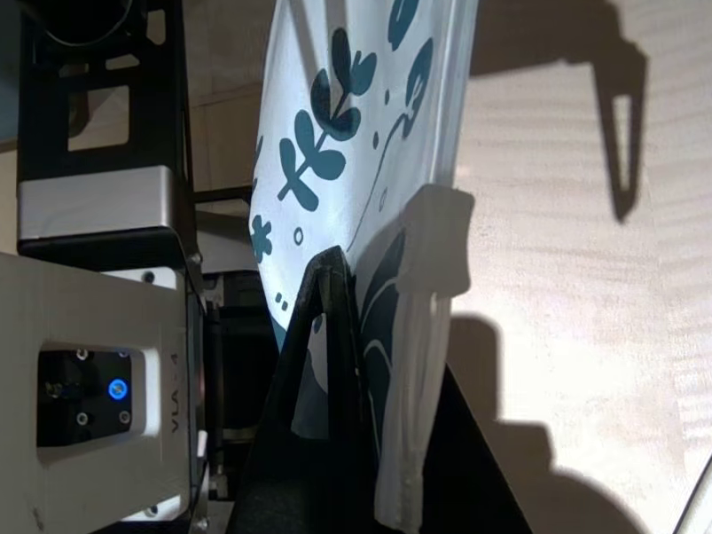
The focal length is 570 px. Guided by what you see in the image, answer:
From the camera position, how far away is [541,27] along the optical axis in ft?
0.982

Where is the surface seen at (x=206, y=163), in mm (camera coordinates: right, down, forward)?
(-318, -219, 1194)

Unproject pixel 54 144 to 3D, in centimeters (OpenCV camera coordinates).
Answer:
(-26.5, -10.9, 48.3)

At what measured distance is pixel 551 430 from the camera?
0.261m

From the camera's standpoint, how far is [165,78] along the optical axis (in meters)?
0.485

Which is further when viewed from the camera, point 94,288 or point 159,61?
point 159,61

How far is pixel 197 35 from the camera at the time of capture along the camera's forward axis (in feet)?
4.162

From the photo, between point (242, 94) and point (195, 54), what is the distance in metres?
0.165

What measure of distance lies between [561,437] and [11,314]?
0.259 meters

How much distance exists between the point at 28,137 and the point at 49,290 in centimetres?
27.5

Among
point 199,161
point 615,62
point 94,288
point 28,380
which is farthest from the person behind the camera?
point 199,161

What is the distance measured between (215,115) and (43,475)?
105.0 centimetres

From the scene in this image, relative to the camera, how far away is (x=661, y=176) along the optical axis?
0.275 m

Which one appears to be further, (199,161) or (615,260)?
(199,161)

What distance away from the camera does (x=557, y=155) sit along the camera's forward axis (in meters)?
0.284

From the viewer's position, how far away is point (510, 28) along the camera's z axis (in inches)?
11.87

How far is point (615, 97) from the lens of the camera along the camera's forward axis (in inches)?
11.23
